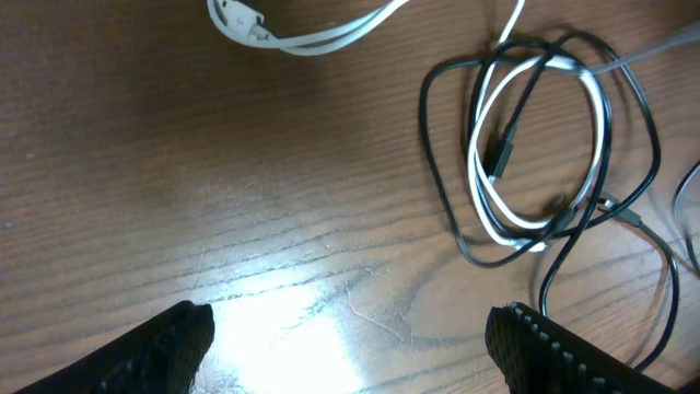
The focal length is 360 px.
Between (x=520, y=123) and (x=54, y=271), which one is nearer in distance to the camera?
(x=54, y=271)

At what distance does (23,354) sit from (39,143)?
0.09m

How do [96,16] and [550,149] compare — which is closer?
[96,16]

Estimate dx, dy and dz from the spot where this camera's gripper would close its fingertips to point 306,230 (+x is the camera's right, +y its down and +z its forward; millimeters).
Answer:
(-23, -17, 90)

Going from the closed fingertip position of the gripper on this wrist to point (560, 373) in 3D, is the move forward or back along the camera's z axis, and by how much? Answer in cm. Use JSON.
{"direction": "back", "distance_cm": 2.5}

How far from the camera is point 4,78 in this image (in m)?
0.14

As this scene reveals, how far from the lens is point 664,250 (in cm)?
26.5

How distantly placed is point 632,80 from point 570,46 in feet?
0.19

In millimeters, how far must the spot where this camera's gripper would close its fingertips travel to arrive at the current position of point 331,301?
102

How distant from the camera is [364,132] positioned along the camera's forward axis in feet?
0.62

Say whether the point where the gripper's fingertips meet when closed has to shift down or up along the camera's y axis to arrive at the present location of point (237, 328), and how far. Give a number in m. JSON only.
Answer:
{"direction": "down", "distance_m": 0.033}

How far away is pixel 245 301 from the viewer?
180 millimetres

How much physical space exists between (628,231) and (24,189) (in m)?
0.35

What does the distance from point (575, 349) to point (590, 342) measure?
0.24 metres

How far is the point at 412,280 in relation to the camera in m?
0.21

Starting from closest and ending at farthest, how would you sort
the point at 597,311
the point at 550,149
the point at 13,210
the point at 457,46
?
the point at 13,210 < the point at 457,46 < the point at 550,149 < the point at 597,311

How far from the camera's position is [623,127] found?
24.1 cm

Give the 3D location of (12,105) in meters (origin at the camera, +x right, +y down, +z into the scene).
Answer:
(-0.139, -0.038, 0.144)

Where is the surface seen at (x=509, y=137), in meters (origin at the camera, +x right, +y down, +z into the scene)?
(0.091, -0.035, 0.206)

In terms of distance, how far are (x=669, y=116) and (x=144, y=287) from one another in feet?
1.15

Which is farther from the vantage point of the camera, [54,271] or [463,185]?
[463,185]

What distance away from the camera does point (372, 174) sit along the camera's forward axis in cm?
19.2

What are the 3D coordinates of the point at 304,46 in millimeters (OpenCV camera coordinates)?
(-23, -74, 173)

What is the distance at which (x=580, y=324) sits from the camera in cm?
25.0

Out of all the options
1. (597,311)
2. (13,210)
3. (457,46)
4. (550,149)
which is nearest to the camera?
(13,210)

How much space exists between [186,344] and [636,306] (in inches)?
12.33

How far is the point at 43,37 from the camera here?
0.14 meters
